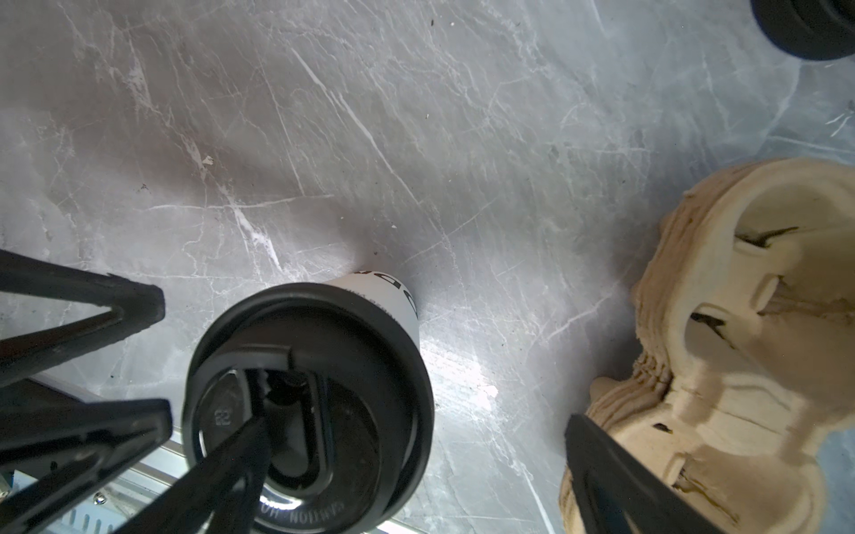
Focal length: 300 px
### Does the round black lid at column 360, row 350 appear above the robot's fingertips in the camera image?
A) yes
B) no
A) yes

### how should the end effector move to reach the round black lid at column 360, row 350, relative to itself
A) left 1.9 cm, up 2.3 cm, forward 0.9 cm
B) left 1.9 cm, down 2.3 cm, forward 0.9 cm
A) left 1.9 cm, up 2.3 cm, forward 0.9 cm

